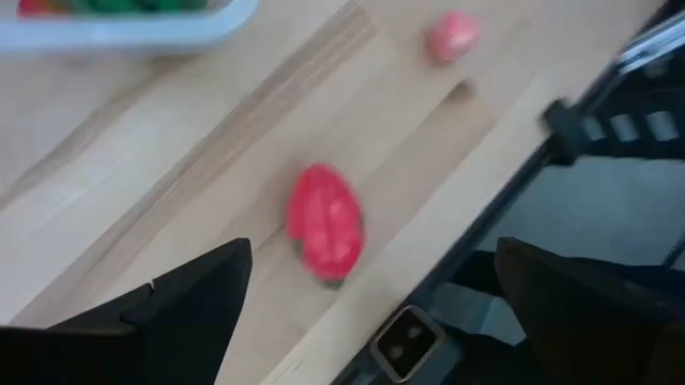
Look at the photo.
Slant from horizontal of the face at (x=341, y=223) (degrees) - 13 degrees
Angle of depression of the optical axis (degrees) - 70 degrees
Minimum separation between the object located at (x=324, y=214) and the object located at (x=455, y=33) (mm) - 108 millimeters
